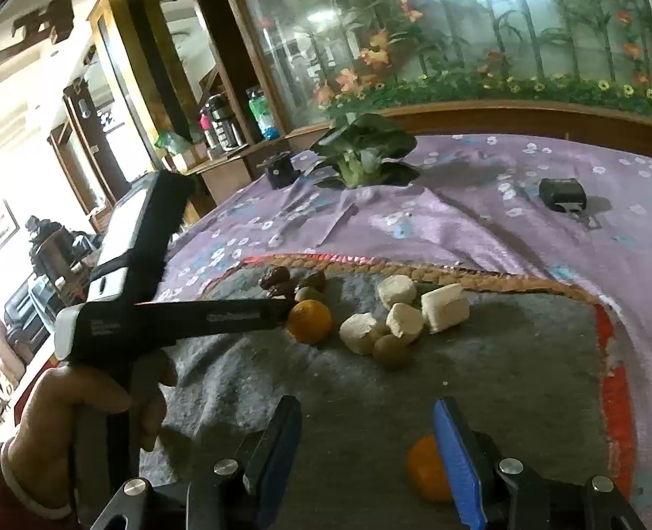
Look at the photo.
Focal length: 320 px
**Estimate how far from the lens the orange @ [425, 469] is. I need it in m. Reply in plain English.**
Measured from the camera, the orange @ [425, 469] is 0.114 meters away.

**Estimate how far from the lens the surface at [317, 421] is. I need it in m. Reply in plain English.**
Measured from the camera, the surface at [317, 421] is 0.181 meters away.

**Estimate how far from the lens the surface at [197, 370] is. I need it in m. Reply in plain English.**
Measured from the camera, the surface at [197, 370] is 0.257 meters away.

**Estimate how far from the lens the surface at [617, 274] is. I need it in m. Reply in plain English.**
Measured from the camera, the surface at [617, 274] is 0.188 meters away.

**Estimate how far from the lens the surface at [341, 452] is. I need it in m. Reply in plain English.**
Measured from the camera, the surface at [341, 452] is 0.159 meters away.

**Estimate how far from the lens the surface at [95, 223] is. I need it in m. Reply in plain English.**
Measured from the camera, the surface at [95, 223] is 3.840 meters away.

